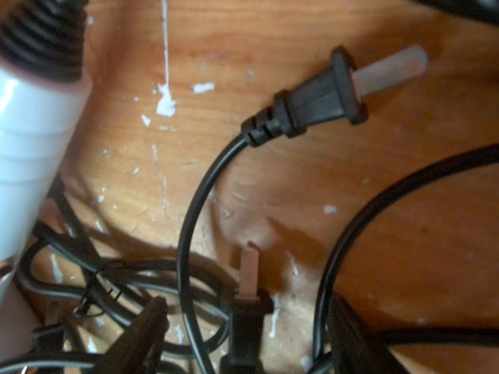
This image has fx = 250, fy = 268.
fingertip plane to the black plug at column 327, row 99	0.6 in
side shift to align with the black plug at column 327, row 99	right by 0.9 in
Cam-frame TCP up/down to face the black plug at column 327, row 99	up
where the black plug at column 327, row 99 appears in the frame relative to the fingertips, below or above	above
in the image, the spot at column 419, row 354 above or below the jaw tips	below
